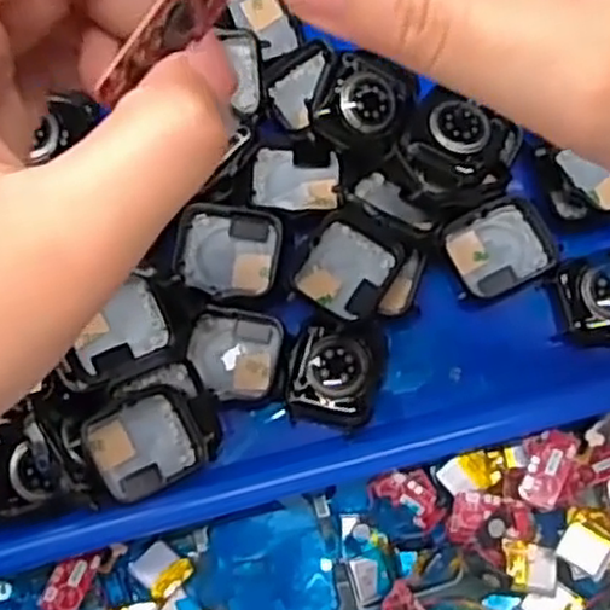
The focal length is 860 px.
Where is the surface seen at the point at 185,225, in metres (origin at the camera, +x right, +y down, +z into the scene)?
(-0.048, -0.032, 0.349)

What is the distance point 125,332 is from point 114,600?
0.347ft

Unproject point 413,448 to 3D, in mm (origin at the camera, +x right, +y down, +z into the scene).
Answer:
(44, 59, 347)

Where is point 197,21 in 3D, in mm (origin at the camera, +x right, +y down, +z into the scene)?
(-20, -52, 164)

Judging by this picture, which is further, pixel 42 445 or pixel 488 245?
pixel 488 245

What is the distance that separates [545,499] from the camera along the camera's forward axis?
32.7 cm

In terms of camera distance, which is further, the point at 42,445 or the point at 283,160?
the point at 283,160

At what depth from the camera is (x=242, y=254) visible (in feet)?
1.156

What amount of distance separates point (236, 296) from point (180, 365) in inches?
1.39

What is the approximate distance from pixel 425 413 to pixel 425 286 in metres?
0.052

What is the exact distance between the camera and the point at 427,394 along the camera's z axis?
1.149 feet

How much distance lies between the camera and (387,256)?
1.152 feet

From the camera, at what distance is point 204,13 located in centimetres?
16.4

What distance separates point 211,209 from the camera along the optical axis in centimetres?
35.2

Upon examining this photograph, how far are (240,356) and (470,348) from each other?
94 mm

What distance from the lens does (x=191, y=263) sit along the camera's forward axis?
0.349 m

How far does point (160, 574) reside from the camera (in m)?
0.329

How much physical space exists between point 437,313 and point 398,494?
0.248 ft

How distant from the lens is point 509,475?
13.15 inches

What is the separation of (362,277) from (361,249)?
1.2cm
